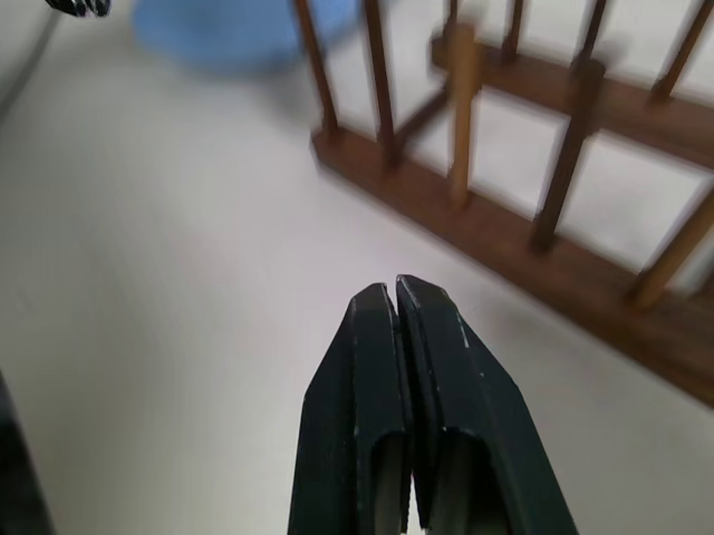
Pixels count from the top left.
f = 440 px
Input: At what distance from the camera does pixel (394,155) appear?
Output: 20.3 cm
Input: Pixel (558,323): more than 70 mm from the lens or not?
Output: yep
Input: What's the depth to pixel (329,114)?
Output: 21.4 cm
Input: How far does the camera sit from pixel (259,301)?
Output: 19.6 cm
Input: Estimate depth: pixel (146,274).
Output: 21.4 cm
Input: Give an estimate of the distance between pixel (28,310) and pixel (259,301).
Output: 12.1 cm
